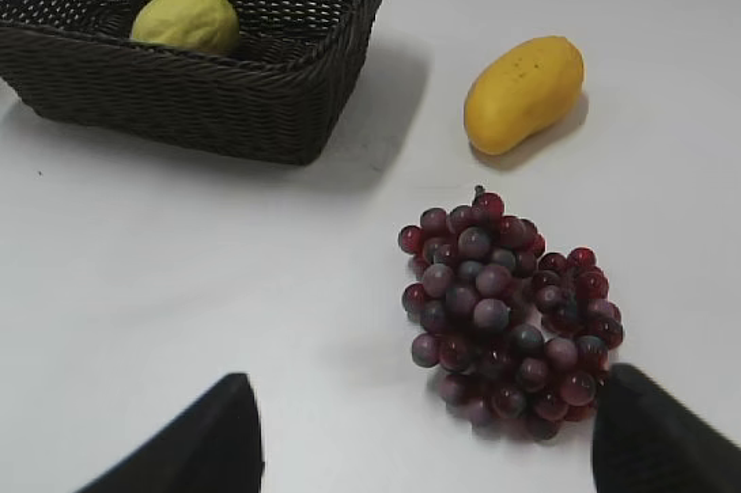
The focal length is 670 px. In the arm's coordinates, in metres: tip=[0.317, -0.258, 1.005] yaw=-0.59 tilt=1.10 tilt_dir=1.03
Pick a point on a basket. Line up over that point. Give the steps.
Basket: pixel (205, 98)
Where the gripper would land: below the image
Gap right in the image ≈ -0.156 m
Gap up in the image ≈ 0.316 m
Image right, in the arm's axes = (cos(yaw), sin(yaw)) = (cos(-0.59), sin(-0.59)) = (0.831, -0.556)
Image up, in the arm's axes = (-sin(yaw), cos(yaw)) = (0.556, 0.831)
Move = gap right × image right + gap up × image up = -0.156 × (0.831, -0.556) + 0.316 × (0.556, 0.831) = (0.046, 0.349) m
Goal = tip + move = (0.317, -0.258) + (0.046, 0.349) = (0.363, 0.091) m
Length of the move = √(0.046² + 0.349²) = 0.352 m
Already lined up (within 0.02 m)? 0.352 ≥ 0.02, so no
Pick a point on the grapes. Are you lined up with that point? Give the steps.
Grapes: pixel (506, 314)
Where the gripper would land: below the image
Gap right in the image ≈ 0.025 m
Gap up in the image ≈ 0.139 m
Image right, in the arm's axes = (cos(yaw), sin(yaw)) = (cos(-0.59), sin(-0.59)) = (0.831, -0.556)
Image up, in the arm's axes = (-sin(yaw), cos(yaw)) = (0.556, 0.831)
Move = gap right × image right + gap up × image up = 0.025 × (0.831, -0.556) + 0.139 × (0.556, 0.831) = (0.098, 0.102) m
Goal = tip + move = (0.317, -0.258) + (0.098, 0.102) = (0.415, -0.156) m
Length of the move = √(0.098² + 0.102²) = 0.141 m
Lined up (within 0.02 m)? 0.141 ≥ 0.02, so no
